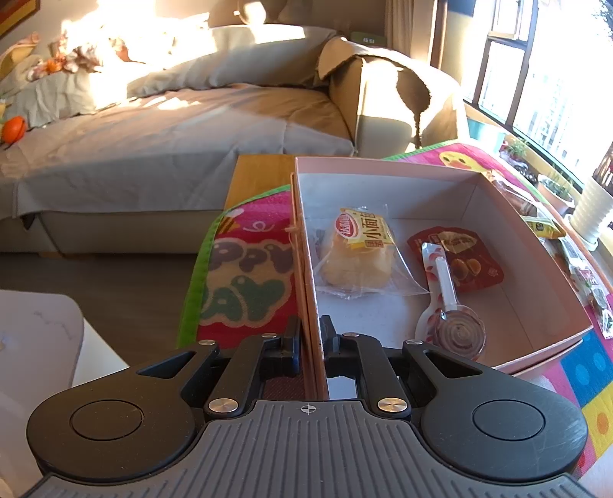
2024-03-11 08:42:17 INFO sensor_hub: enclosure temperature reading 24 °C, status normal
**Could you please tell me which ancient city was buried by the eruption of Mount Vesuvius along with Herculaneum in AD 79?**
The city was Pompeii.

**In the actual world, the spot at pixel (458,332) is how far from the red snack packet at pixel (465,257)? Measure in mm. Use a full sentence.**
A straight line from the spot at pixel (458,332) to the red snack packet at pixel (465,257) would be 81 mm long.

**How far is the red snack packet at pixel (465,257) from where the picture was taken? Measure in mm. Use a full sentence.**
Judging by eye, the red snack packet at pixel (465,257) is 225 mm from the camera.

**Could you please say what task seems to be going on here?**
The gripper seems to be handling an open container with a few items in it, perhaps gripping its side wall.

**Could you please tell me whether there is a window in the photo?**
Yes, there is a window at the upper right.

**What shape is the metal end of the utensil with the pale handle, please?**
The metal end is round.

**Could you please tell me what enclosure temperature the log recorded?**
24 °C

